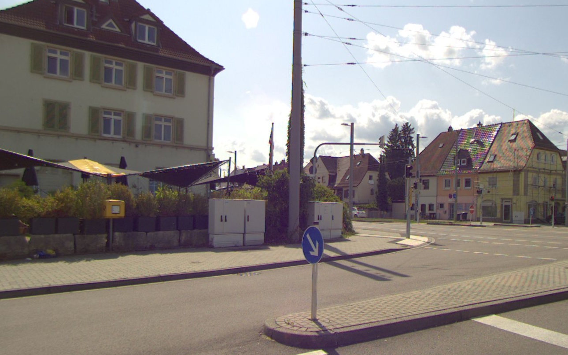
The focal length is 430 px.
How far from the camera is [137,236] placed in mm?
12627

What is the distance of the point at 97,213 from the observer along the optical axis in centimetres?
1200

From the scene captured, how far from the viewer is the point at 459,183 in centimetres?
5775

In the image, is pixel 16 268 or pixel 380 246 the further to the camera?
pixel 380 246

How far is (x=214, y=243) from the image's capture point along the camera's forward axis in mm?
13749

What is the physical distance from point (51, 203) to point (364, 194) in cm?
6834

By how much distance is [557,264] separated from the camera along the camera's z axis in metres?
8.99

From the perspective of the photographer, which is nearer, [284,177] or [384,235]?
[284,177]

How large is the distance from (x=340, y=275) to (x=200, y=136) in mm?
22679

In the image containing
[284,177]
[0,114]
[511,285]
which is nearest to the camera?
[511,285]

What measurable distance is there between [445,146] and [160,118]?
4667 cm

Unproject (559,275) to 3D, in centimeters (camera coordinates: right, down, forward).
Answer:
(498, 169, 766)

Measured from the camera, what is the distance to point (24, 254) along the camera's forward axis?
416 inches

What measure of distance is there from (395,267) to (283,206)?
276 inches

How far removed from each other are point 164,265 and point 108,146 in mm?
19423

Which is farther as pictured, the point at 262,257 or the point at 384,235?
the point at 384,235

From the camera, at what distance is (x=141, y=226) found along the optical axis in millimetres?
12734

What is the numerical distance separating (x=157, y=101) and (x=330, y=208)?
15.8m

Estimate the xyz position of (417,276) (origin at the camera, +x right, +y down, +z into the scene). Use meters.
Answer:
(2.60, 1.85, 8.31)

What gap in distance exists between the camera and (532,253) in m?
12.1

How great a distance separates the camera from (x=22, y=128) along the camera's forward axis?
80.3 ft

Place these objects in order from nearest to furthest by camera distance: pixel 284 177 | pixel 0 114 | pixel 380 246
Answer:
pixel 380 246 < pixel 284 177 < pixel 0 114

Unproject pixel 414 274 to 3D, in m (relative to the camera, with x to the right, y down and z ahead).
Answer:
(2.65, 1.89, 8.67)
